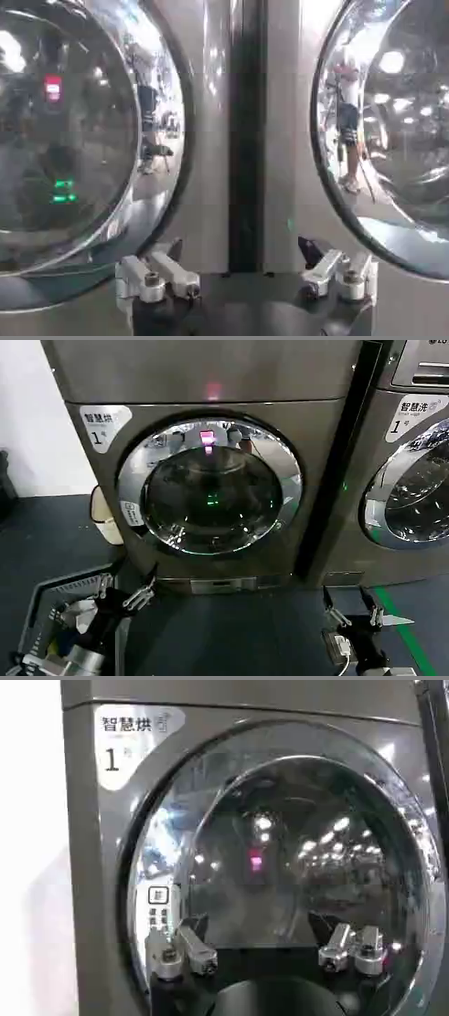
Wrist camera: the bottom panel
Looking through the camera, the point at (85, 922) is about 41 cm away.
Looking through the camera, the dryer door at (283, 852) is about 49 cm away.
Looking through the camera, the point at (355, 784) is about 50 cm away.
Looking through the camera, the point at (75, 859) is about 42 cm away.
Looking through the camera, the point at (281, 802) is about 49 cm away.
